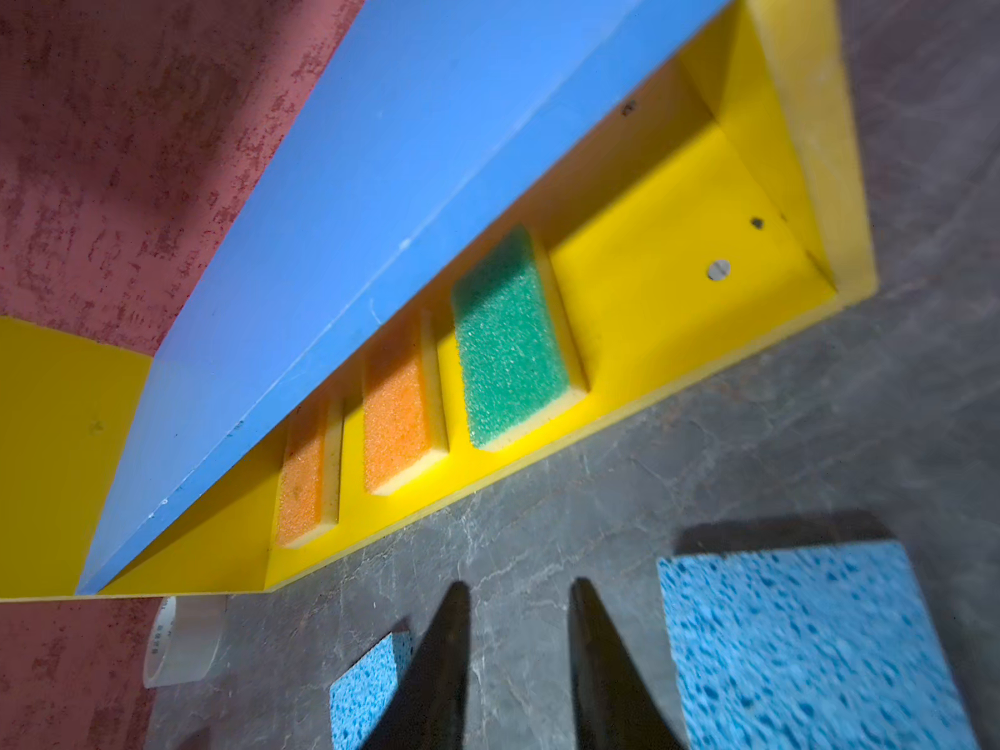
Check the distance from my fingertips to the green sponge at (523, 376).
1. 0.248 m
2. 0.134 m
2
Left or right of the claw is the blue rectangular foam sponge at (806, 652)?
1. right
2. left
1
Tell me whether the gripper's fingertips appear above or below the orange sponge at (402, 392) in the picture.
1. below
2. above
1
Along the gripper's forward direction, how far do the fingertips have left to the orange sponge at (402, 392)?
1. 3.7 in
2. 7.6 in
2
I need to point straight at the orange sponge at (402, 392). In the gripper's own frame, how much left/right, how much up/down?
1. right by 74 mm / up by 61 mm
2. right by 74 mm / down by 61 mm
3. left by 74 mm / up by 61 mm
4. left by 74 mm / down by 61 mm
4
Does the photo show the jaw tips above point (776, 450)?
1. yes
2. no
2
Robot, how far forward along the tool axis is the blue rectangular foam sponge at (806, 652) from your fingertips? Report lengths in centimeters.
1.7 cm
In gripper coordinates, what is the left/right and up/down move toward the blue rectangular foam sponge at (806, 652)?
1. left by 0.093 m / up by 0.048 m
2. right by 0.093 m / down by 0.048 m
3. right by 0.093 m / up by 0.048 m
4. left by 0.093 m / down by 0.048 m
2
